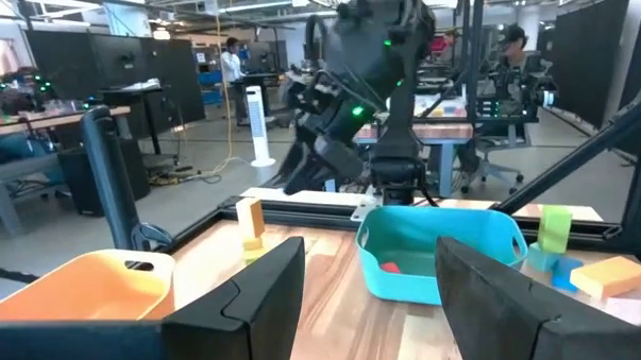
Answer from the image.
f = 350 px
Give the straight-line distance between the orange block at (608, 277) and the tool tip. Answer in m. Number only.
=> 0.300
